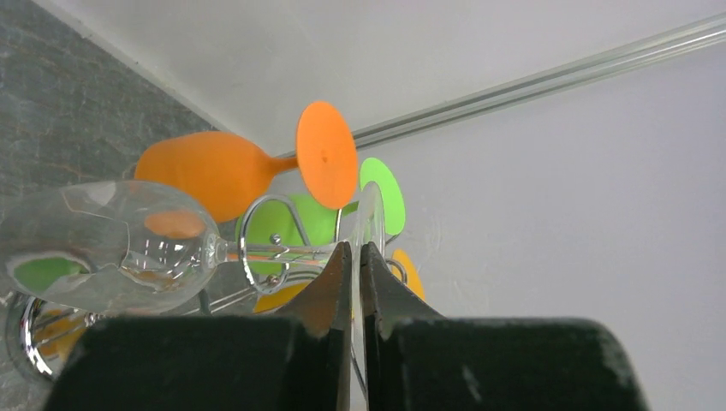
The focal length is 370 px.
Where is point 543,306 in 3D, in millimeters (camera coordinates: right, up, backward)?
(246, -135, -497)

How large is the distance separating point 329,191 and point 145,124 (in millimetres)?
404

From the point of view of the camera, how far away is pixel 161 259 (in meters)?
0.167

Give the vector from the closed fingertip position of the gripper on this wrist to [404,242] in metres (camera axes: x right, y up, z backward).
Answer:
(0.074, -0.044, -0.472)

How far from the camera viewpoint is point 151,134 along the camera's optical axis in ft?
1.726

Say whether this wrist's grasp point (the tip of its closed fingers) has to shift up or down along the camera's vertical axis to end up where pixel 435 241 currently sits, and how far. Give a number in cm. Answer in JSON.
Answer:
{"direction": "down", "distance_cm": 4.0}

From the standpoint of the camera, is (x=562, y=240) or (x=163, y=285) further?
(x=562, y=240)

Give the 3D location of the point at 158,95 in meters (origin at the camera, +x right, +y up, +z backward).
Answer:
(-0.304, 0.167, -0.552)

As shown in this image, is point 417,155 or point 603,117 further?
point 417,155

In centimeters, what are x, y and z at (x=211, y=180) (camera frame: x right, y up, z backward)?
(-11.6, 2.1, -28.7)

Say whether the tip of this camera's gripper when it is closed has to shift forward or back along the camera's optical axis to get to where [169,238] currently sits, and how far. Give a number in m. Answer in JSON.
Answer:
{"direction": "forward", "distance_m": 0.022}

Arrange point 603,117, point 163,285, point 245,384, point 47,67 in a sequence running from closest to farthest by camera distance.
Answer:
1. point 245,384
2. point 163,285
3. point 47,67
4. point 603,117

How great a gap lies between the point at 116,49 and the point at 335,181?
447 millimetres

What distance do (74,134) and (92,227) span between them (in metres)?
0.356

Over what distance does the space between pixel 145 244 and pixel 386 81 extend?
1.677 ft

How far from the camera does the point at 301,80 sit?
59.5 centimetres

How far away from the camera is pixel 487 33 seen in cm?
52.8

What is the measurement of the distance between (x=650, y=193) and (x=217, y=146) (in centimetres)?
53.6

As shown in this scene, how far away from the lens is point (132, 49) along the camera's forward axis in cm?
51.5

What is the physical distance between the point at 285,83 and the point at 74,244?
487mm

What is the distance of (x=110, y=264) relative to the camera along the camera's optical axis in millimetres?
161

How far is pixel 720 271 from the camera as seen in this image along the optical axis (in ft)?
1.405

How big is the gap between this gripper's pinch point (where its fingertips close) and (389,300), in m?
0.063

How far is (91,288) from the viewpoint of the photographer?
0.163 metres

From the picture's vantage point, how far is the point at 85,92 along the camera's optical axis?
0.454 meters

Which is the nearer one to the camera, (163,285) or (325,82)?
(163,285)

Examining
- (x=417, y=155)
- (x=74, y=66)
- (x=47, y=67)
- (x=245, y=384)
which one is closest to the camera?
(x=245, y=384)
